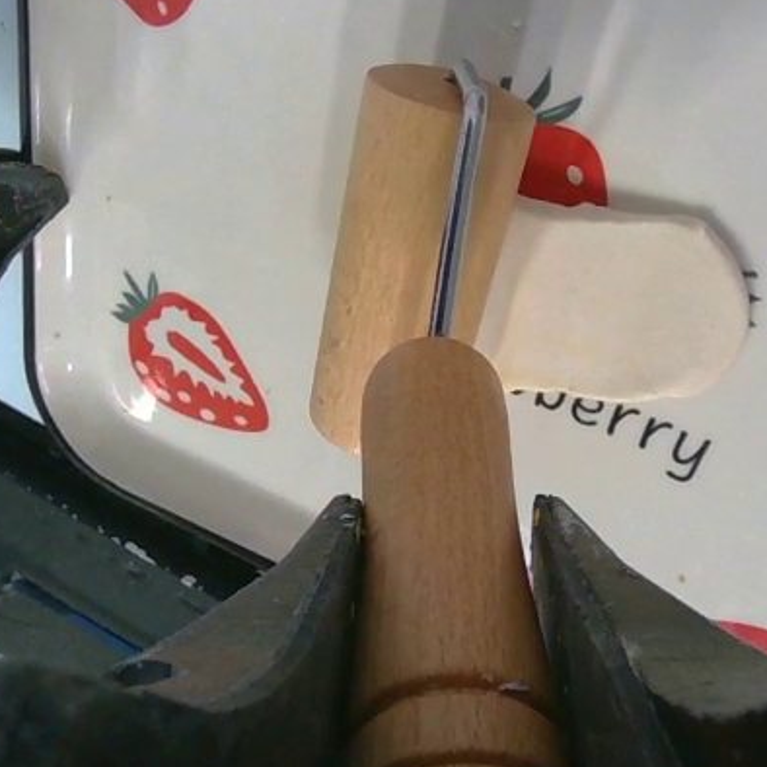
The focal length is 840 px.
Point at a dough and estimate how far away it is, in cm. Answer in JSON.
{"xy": [612, 326], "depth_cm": 22.9}
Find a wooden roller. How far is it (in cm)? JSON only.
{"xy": [396, 201], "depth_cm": 19.0}
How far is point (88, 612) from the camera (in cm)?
38.0
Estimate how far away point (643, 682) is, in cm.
7.2
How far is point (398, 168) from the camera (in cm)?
18.6
